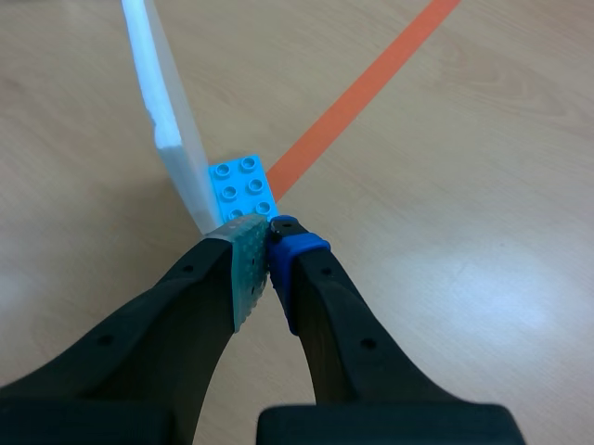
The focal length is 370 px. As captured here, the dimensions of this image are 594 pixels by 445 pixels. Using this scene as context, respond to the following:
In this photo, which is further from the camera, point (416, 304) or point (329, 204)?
point (329, 204)

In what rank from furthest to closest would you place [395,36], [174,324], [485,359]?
[395,36], [485,359], [174,324]

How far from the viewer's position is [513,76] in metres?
0.282

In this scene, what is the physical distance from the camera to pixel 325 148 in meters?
0.257

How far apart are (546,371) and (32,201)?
13.10 inches

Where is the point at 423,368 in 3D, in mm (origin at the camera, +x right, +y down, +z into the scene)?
(67, 82, 199)

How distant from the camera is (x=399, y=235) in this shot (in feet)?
0.757

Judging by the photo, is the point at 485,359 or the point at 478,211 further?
the point at 478,211

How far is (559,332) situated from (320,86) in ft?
0.745

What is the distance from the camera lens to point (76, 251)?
228 mm

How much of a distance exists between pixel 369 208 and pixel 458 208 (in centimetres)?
5.8

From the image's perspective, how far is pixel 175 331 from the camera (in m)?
0.079

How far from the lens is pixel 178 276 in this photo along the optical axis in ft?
0.292

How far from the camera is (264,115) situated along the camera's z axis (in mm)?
269

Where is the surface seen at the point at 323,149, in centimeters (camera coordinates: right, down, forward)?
(1.4, -5.0, 25.6)

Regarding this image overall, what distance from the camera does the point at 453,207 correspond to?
238mm

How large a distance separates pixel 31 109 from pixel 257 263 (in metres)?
0.258

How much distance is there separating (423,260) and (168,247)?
16.0cm

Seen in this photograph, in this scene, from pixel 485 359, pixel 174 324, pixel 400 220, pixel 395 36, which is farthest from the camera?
pixel 395 36

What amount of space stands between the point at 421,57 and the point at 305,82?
98 mm

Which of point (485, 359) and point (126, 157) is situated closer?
point (485, 359)

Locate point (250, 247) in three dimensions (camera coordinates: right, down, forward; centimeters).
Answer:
(-1.7, 0.9, 11.8)

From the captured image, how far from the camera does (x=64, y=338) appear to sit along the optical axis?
207 mm
